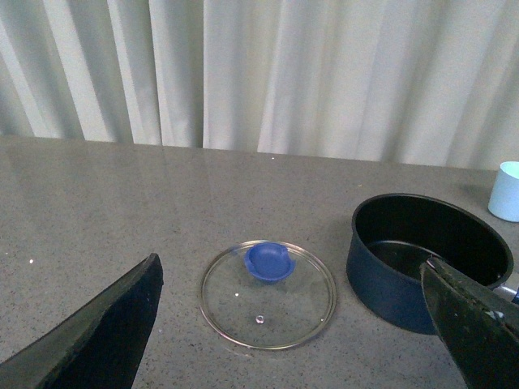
The left/right gap between the gripper fingers and the pot handle measures 24.7 cm to the right.
Ignoring sideways offset, the pot handle is ahead of the fingertips along the gripper's axis by 16.1 cm.
The approach-axis offset between the TCP and the lid @ (x=258, y=311) is 18.1 cm.
Relative to where the gripper currently aims, the lid @ (x=258, y=311) lies 0.9 cm to the left and 23.0 cm down.
To aim directly at the pot handle, the end effector must shift, in its own camera frame, down.
